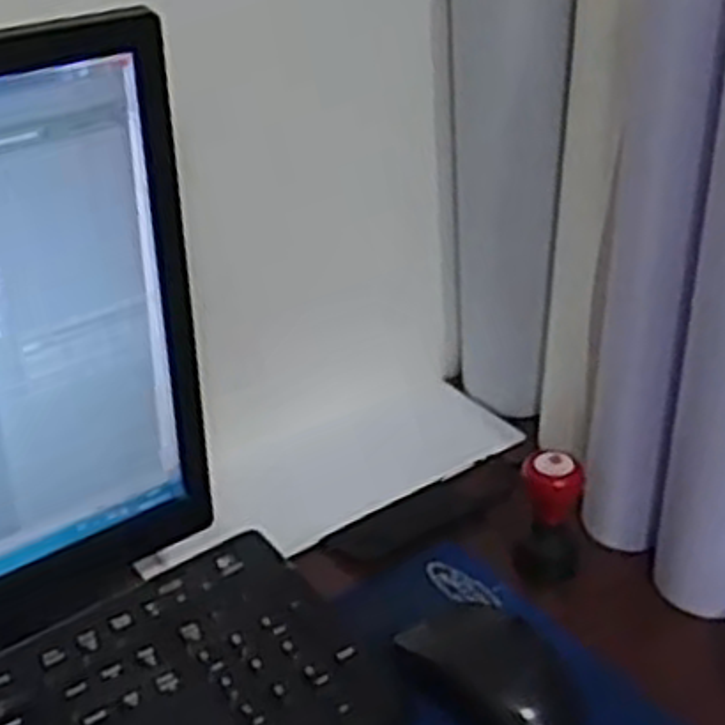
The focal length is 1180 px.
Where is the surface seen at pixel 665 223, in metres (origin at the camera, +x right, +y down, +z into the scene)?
(0.166, -0.076, 0.634)

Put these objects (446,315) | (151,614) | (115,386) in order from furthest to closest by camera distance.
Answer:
(446,315), (151,614), (115,386)

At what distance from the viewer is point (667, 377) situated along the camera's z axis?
67.8 centimetres

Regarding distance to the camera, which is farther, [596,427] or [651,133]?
[596,427]

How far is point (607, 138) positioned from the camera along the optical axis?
0.69m

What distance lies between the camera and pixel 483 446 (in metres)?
0.88

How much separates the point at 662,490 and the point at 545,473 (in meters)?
0.08

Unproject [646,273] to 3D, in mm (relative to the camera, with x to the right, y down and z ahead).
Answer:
(161, -51, 662)

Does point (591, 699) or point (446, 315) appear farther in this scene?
point (446, 315)

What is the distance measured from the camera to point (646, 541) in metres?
0.74

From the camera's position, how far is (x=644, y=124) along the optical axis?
2.050ft

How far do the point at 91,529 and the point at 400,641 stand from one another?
18.0cm

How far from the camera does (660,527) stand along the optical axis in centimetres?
72.7

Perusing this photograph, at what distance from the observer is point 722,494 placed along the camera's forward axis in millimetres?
690

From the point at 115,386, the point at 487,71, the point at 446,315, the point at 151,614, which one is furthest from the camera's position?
the point at 446,315

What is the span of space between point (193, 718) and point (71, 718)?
0.191ft

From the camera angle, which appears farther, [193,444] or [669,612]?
[669,612]

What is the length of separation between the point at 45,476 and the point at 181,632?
12.7 centimetres

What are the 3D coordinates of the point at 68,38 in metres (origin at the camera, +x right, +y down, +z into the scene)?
(-0.127, -0.140, 0.500)

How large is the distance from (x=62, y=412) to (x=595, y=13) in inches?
14.83

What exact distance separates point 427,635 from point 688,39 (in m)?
0.34

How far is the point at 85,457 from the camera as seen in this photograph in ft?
1.91

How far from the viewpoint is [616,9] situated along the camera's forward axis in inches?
25.51
